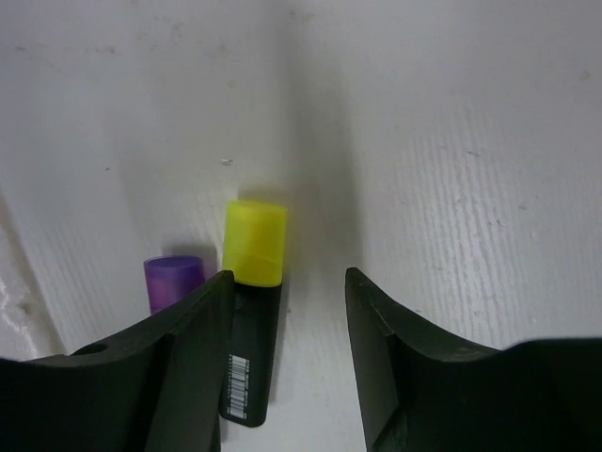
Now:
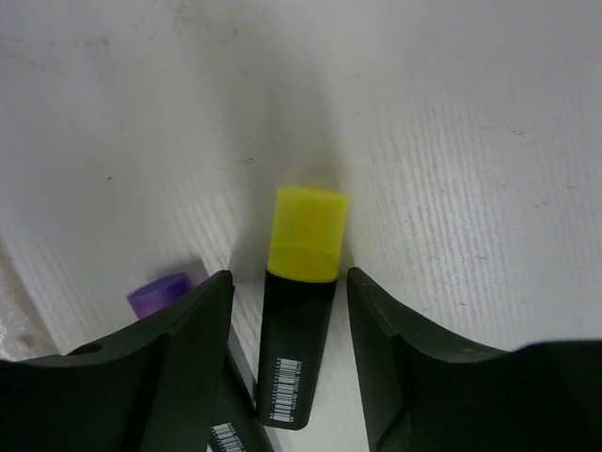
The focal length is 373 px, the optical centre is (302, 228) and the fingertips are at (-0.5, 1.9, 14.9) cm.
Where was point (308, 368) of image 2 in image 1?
[261, 367]
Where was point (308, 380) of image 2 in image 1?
[263, 379]
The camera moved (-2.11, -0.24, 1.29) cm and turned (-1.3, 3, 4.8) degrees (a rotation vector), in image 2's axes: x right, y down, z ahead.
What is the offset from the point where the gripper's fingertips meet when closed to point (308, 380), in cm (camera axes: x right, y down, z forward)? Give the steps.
In image 1: (263, 379)
Lens distortion: small
Without the rotation = (263, 379) rotated by (1.3, -3, -4.8) degrees = (256, 374)
Disparity in x = 256 − 308 = -52 px
Pixels from centre = 256 − 302 = -46 px
Depth = (focal length × move right − pixels from centre × move ahead) / disparity = (373 × (-2.11) − (-46) × 1.29) / (-52) = (-787.03 − (-59.34)) / (-52) = -727.69 / (-52) = 14.0 cm
Right of the camera = (x − centre x) × depth / focal length = (308 − 302) × 14.0 / 373 = 0.2 cm
Down from the camera = (y − centre y) × depth / focal length = (380 − 228) × 14.0 / 373 = 5.7 cm
From the fingertips = (right, down, depth) − fingertips = (0.2, 5.7, 14.0) − (-0.5, 1.9, 14.9) = (0.7, 3.8, -0.9) cm
Between the fingers? maybe
